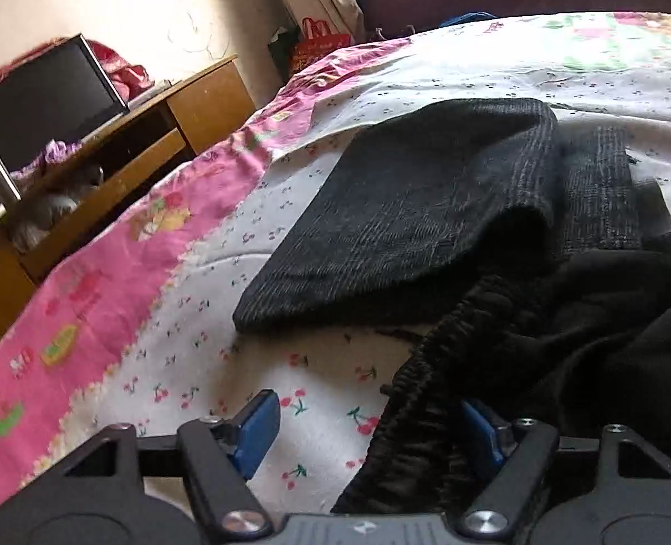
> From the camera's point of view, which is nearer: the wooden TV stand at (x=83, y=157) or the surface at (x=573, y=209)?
The surface at (x=573, y=209).
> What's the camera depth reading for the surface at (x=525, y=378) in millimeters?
136 mm.
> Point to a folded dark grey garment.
(x=427, y=206)
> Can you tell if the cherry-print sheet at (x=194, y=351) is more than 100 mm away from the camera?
Yes.
